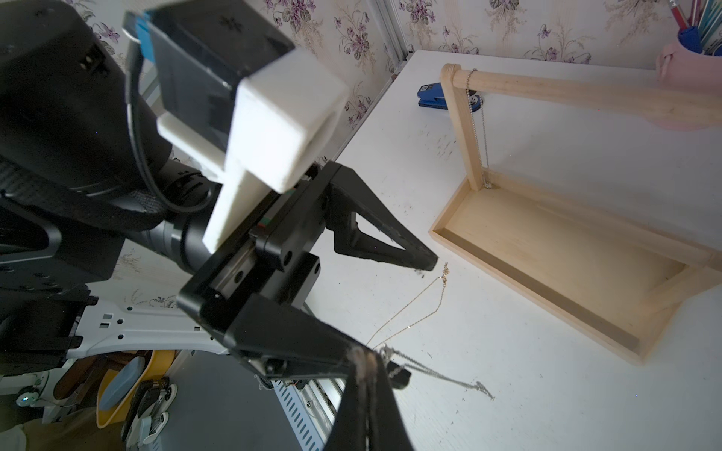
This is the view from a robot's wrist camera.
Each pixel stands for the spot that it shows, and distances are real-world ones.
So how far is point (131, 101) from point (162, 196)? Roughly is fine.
41 millimeters

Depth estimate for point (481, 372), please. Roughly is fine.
376 millimeters

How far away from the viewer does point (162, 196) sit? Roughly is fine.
119 millimeters

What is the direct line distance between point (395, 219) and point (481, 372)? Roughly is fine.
341 millimeters

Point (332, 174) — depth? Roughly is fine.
155 millimeters

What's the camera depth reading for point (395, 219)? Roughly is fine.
155 millimeters

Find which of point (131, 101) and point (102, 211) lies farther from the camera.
point (102, 211)

